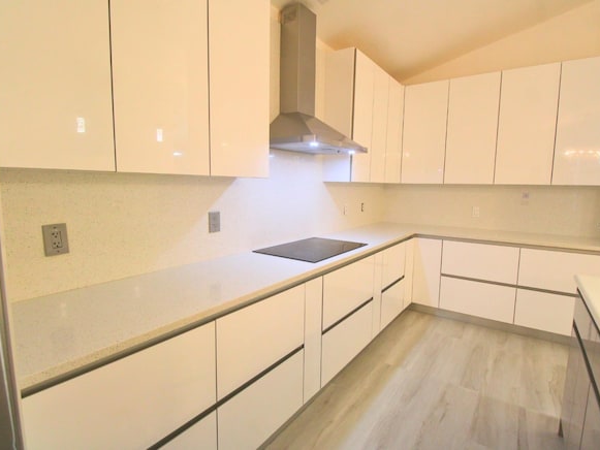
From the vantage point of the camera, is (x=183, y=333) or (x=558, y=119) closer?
(x=183, y=333)

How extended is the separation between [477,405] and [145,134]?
2380mm

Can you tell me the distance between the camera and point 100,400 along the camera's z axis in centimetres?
91

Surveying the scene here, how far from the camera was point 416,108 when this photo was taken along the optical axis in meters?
3.40

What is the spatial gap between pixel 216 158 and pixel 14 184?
726 mm

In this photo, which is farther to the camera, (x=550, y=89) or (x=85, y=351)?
(x=550, y=89)

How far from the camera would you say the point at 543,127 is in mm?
2811

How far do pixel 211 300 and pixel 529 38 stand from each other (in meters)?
3.82

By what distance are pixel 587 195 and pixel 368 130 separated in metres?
2.17

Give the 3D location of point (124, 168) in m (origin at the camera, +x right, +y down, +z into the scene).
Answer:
(-0.63, -0.20, 1.16)

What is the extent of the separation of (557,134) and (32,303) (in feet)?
12.3

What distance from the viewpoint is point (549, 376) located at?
230 cm

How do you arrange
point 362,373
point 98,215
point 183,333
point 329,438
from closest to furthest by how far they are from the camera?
point 183,333
point 98,215
point 329,438
point 362,373

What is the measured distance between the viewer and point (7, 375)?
0.50 metres

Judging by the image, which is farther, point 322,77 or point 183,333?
point 322,77

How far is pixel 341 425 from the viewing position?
1824 mm

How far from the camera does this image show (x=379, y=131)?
3055 mm

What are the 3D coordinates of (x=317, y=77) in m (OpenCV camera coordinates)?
(0.15, -1.21, 2.62)

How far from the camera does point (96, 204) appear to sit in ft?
4.49

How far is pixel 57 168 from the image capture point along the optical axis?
986mm

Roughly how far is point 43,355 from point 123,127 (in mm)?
746

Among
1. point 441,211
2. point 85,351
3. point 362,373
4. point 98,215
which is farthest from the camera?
point 441,211

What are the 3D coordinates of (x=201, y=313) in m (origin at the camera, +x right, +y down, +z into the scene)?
(-0.35, 0.31, 1.15)
